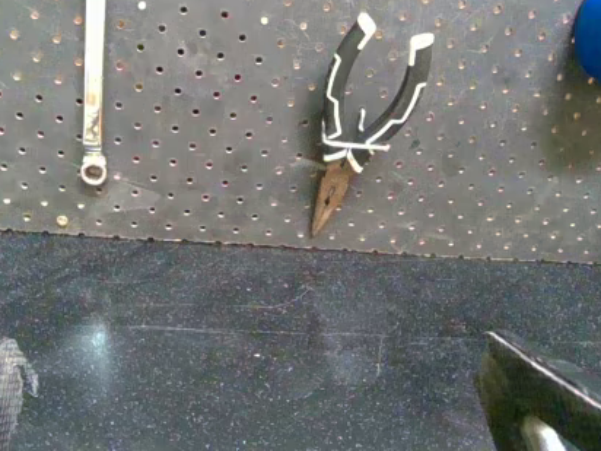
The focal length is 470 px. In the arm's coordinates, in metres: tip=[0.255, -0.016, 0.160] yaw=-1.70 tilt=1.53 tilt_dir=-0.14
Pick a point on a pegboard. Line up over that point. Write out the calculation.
Pegboard: pixel (544, 165)
Spot straight below the gripper: below the picture
Error right in the picture ≈ 0.233 m
Error up in the picture ≈ 0.276 m
Picture right, in the arm's axes = (cos(yaw), sin(yaw)) = (cos(-1.70), sin(-1.70)) = (-0.129, -0.992)
Picture up, in the arm's axes = (-sin(yaw), cos(yaw)) = (0.992, -0.129)
Move = error right · picture right + error up · picture up = 0.233 · (-0.129, -0.992) + 0.276 · (0.992, -0.129) = (0.244, -0.267) m
Target = tip + move = (0.255, -0.016) + (0.244, -0.267) = (0.499, -0.283) m
Distance to move = √(0.244² + (-0.267)²) = 0.362 m
Lined up before moving (within 0.02 m)? 0.362 ≥ 0.02, so no
